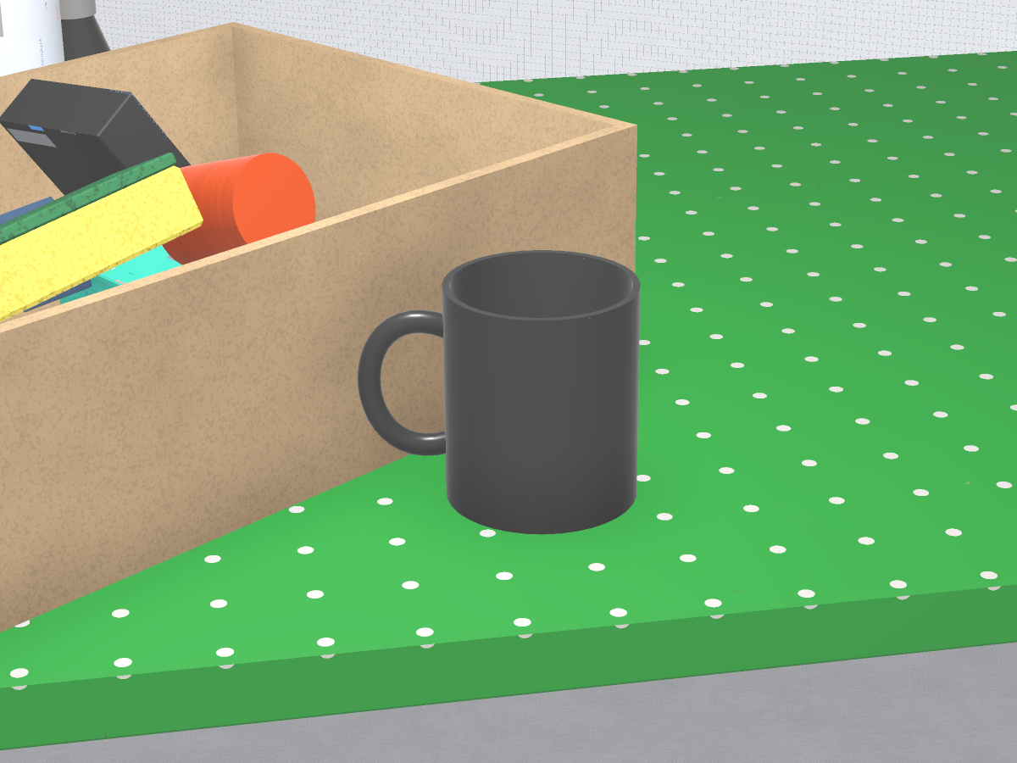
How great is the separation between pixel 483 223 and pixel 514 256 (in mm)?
39

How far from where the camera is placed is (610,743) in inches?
97.71

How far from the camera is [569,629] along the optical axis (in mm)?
837

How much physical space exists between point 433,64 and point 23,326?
386.2cm

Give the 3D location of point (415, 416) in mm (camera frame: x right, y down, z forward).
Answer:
(-42, 16, 975)

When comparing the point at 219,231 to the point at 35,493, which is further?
the point at 219,231

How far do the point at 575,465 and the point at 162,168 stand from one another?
0.749 feet

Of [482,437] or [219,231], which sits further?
[219,231]

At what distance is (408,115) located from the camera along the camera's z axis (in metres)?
1.134

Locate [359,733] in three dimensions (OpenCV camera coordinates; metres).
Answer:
(-0.172, 0.406, 2.506)

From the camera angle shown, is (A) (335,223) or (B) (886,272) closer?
(A) (335,223)

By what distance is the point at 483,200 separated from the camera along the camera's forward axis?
0.969m

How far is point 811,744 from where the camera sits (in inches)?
97.52

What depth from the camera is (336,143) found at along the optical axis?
1182 mm

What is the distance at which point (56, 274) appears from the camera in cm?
92.4

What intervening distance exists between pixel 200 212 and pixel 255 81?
0.802ft

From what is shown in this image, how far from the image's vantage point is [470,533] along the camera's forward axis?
2.978 ft

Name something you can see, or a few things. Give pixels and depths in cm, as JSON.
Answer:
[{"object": "cylinder", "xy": [243, 203], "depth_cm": 97.6}]
